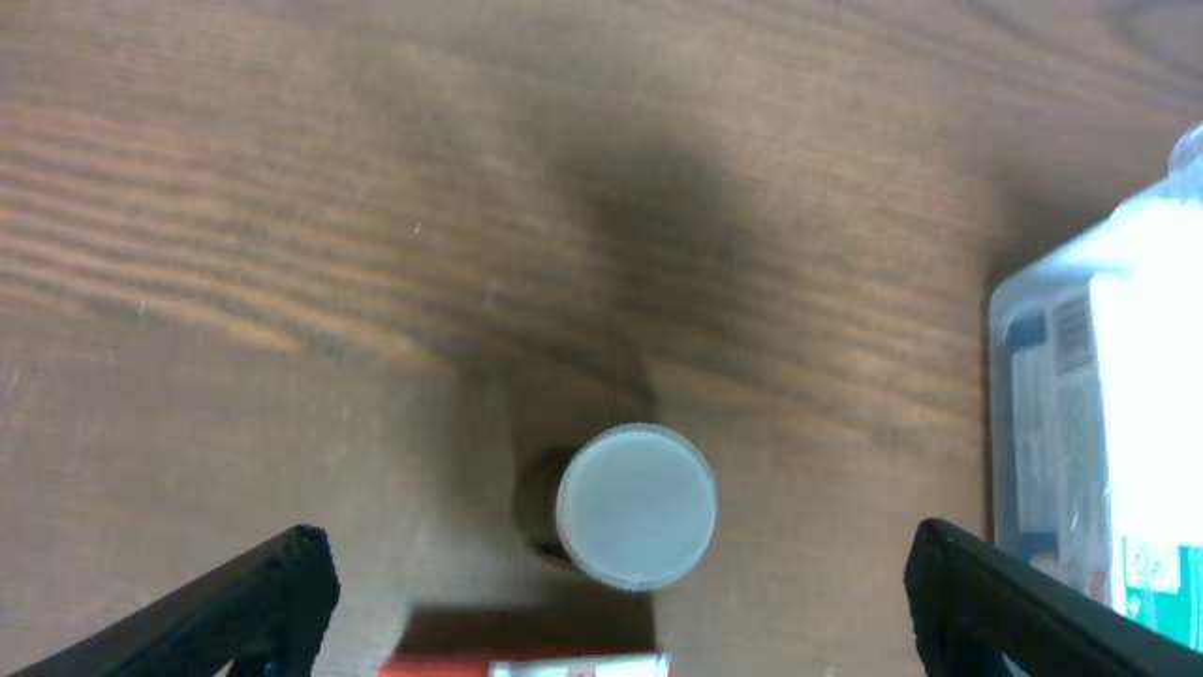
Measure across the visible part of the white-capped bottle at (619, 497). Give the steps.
True size ~ 3.2 cm
Endpoints: (585, 574), (654, 423)
Size in the image = sqrt((654 - 585)**2 + (574 - 423)**2) = 166 px
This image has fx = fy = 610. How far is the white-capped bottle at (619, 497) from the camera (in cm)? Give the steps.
Depth = focal length * true size / size in the image = 610 * 3.2 / 166 = 11.8 cm
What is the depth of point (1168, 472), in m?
0.185
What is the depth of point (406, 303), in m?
0.238
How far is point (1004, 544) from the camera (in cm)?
23.2
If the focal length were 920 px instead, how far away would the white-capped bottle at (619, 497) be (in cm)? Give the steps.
Depth = focal length * true size / size in the image = 920 * 3.2 / 166 = 17.7 cm
